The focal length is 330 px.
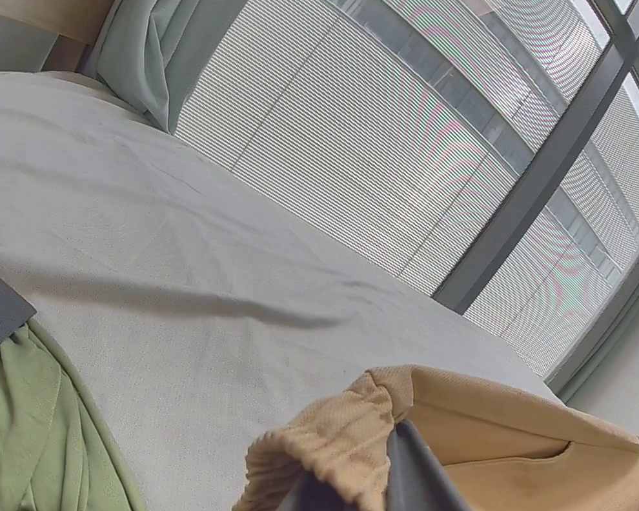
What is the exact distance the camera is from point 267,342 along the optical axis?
0.366m

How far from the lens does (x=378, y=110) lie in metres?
1.056

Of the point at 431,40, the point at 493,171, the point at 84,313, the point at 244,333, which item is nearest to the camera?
the point at 84,313

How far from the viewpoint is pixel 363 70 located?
0.995 m

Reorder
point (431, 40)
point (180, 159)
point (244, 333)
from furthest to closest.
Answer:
point (431, 40) → point (180, 159) → point (244, 333)

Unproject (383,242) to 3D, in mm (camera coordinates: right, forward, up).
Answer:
(245, 1263, 51)

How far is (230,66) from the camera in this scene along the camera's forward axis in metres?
0.917

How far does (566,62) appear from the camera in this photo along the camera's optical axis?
1.094 m

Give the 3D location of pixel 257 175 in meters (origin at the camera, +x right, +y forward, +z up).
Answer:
(-0.206, 1.073, 0.258)

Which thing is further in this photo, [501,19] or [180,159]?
[501,19]

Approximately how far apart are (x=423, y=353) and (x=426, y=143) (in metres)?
0.806

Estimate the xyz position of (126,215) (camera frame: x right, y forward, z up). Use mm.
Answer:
(-244, 393, 49)

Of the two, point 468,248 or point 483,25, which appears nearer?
point 483,25

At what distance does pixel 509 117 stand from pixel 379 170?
0.610 meters

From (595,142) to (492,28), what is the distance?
0.729 metres

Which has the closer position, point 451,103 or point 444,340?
point 444,340

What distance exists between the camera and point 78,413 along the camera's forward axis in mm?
147

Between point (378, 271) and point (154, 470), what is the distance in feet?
3.146

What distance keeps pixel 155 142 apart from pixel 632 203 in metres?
2.139

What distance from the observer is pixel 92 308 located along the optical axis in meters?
0.247

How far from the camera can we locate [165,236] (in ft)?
1.366

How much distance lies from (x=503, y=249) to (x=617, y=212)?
80.2 cm

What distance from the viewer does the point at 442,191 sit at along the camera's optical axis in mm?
1228
